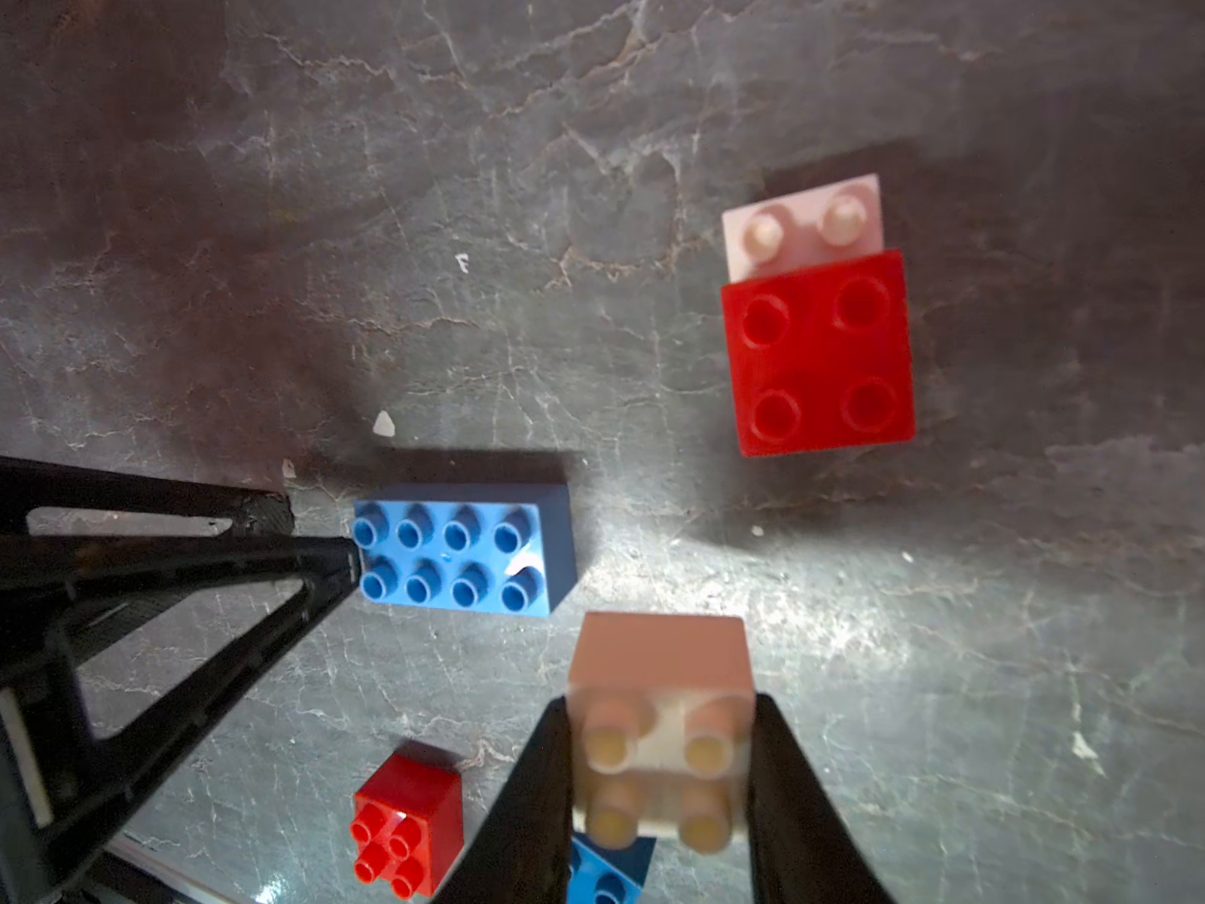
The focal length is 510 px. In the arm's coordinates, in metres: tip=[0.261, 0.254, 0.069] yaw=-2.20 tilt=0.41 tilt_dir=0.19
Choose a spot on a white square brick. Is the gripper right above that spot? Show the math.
White square brick: pixel (661, 783)
Going straight down, the gripper lands at: (651, 734)
Offset right in the image ≈ 0.004 m
Offset up in the image ≈ -0.002 m
Image right, in the arm's axes = (cos(yaw), sin(yaw)) = (cos(-2.20), sin(-2.20)) = (-0.589, -0.808)
Image up, in the arm's axes = (-sin(yaw), cos(yaw)) = (0.808, -0.589)
Move = offset right × image right + offset up × image up = 0.004 × (-0.589, -0.808) + (-0.002) × (0.808, -0.589) = (-0.004, -0.002) m
New position = tip + move = (0.261, 0.254) + (-0.004, -0.002) = (0.257, 0.252) m
Distance to move = √((-0.004)² + (-0.002)²) = 0.004 m
Lined up (within 0.02 m)? 0.004 < 0.02, so yes
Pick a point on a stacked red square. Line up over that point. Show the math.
Stacked red square: pixel (819, 353)
Going straight down, the gripper lands at: (651, 734)
Offset right in the image ≈ 0.025 m
Offset up in the image ≈ 0.065 m
Image right, in the arm's axes = (cos(yaw), sin(yaw)) = (cos(-2.20), sin(-2.20)) = (-0.589, -0.808)
Image up, in the arm's axes = (-sin(yaw), cos(yaw)) = (0.808, -0.589)
Move = offset right × image right + offset up × image up = 0.025 × (-0.589, -0.808) + 0.065 × (0.808, -0.589) = (0.038, -0.058) m
New position = tip + move = (0.261, 0.254) + (0.038, -0.058) = (0.299, 0.196) m
Distance to move = √(0.038² + (-0.058)²) = 0.069 m
Lined up already (within 0.02 m)? 0.069 ≥ 0.02, so no
